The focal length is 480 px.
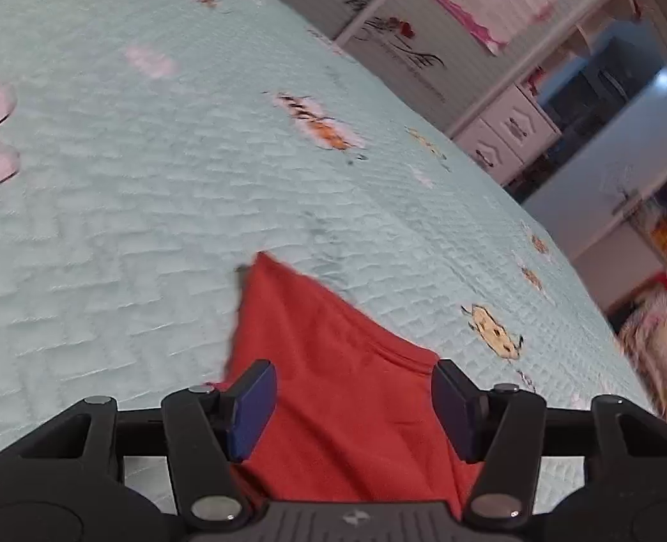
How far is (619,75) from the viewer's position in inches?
150.15

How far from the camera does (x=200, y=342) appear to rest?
237 millimetres

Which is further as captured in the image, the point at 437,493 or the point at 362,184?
the point at 362,184

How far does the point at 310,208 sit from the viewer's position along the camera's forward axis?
0.426m

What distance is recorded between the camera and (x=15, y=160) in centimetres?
21.1

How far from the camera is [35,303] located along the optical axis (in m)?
0.178

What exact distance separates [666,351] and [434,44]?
5.260 feet

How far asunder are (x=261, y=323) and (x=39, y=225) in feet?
0.437

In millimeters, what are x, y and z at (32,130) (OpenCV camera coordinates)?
(-180, -81, 232)

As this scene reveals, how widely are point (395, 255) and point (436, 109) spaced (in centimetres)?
182.5

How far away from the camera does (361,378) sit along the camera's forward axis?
0.954 feet

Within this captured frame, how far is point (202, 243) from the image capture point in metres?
0.288

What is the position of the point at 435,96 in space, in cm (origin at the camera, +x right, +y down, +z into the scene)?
(46.6, -80.6, 206.1)

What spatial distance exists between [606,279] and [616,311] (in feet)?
3.034

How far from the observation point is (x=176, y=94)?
1.255 feet

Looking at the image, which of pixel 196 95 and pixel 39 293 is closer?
pixel 39 293

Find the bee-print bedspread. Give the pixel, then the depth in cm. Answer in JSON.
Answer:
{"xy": [108, 204], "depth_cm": 24.7}
